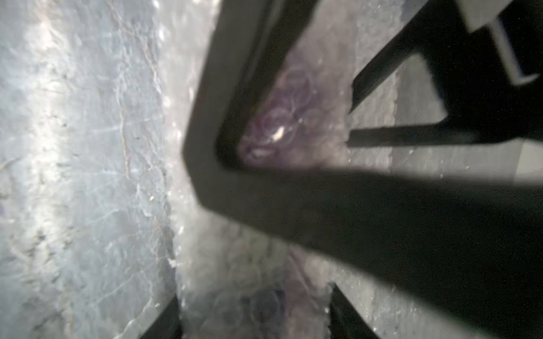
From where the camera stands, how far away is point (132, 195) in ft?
0.290

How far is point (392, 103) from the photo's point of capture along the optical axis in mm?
160

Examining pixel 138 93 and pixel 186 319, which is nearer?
pixel 186 319

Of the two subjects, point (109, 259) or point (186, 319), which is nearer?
point (186, 319)

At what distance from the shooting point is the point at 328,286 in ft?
0.241

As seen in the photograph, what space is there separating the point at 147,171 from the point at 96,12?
62 millimetres

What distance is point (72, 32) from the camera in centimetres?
7.2

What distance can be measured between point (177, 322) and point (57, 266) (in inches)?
2.47

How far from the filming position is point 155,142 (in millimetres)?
89

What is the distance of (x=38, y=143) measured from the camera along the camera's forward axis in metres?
0.073

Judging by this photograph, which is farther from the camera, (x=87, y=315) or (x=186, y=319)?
(x=87, y=315)

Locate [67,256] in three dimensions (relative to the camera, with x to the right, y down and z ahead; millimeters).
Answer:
(-84, 35, 81)

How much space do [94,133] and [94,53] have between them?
0.097 ft

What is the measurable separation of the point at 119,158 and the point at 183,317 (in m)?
0.066

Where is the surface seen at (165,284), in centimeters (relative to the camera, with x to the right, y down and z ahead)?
(-5.1, 5.7, 10.1)

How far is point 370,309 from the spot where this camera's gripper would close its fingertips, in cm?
16.6

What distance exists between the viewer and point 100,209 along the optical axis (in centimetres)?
8.4

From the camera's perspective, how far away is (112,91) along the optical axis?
8.0 centimetres

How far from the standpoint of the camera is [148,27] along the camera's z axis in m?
0.082

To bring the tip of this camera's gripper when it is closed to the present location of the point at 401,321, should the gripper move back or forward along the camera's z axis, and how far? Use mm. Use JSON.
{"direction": "forward", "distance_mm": 131}

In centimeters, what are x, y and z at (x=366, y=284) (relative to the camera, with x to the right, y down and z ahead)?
(10.0, 10.3, 18.3)

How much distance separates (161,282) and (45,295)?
0.044 m

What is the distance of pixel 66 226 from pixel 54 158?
0.089 ft

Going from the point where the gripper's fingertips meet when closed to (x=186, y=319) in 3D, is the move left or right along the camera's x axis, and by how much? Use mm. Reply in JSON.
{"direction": "left", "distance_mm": 26}

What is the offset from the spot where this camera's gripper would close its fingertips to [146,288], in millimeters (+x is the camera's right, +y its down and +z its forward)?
(-60, 6, 2)
